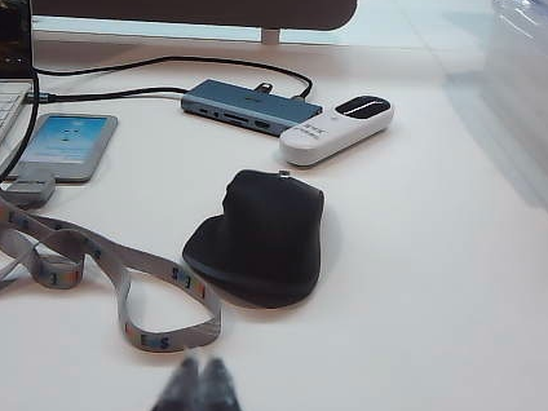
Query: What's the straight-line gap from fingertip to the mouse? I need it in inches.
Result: 9.4
